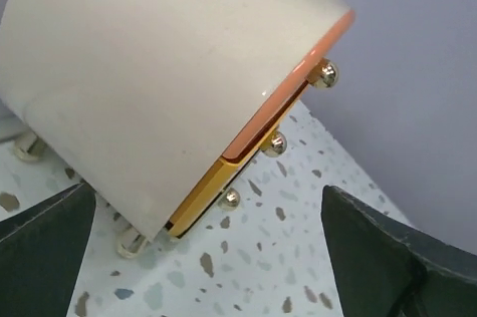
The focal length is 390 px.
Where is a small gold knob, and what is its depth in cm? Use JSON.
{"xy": [323, 76], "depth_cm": 28.4}
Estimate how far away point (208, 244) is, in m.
0.405
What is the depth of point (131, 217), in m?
0.277
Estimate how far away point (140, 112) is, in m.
0.228
